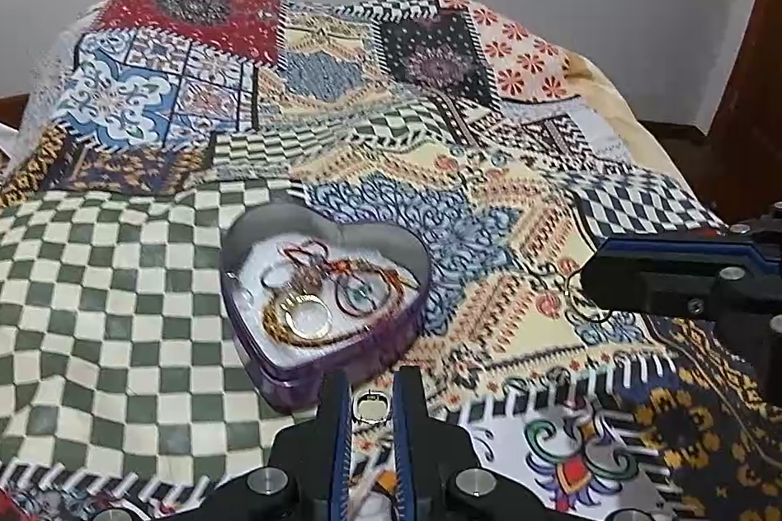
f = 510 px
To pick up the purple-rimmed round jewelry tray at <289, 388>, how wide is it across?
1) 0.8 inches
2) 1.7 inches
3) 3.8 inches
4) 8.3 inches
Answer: 3) 3.8 inches
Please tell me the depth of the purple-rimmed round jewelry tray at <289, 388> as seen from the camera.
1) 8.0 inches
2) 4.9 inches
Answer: 1) 8.0 inches
